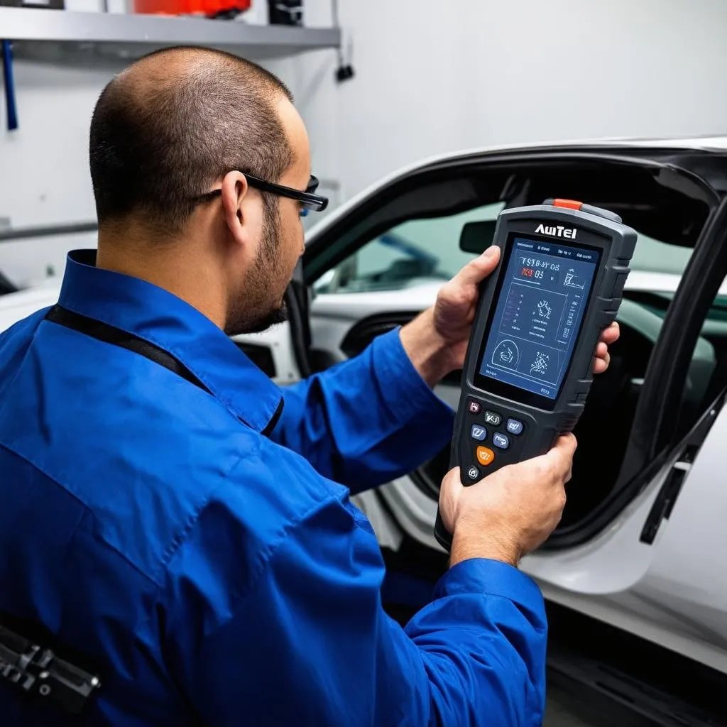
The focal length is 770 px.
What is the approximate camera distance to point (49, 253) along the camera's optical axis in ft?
10.1

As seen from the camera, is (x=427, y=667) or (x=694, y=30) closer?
(x=427, y=667)

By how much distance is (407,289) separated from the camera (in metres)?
2.22

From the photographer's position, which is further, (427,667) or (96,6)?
(96,6)

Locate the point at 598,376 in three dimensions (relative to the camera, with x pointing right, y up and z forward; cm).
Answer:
(47, -3, 156)

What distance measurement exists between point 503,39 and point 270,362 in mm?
1754

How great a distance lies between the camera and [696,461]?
1.07 m

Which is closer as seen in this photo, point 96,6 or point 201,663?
point 201,663

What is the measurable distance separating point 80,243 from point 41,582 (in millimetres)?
2748

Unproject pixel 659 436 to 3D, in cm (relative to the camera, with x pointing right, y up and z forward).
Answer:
(45, -11, 119)

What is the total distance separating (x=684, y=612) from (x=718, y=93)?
195 cm

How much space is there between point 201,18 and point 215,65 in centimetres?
224

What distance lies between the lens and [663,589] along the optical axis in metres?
1.11

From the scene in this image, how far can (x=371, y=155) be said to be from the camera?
3508 mm

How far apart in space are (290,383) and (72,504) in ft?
4.03

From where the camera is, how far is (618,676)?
132 centimetres

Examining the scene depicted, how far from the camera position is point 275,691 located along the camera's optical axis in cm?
68

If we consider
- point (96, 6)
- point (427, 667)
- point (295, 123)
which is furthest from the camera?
point (96, 6)

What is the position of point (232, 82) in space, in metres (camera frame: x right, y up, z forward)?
(-0.15, 0.32, 0.87)

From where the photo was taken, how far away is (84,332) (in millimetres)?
811

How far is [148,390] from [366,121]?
2975 mm

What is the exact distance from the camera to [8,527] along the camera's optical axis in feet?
2.32

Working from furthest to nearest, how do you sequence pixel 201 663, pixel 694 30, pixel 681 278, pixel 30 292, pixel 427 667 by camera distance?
pixel 694 30, pixel 30 292, pixel 681 278, pixel 427 667, pixel 201 663
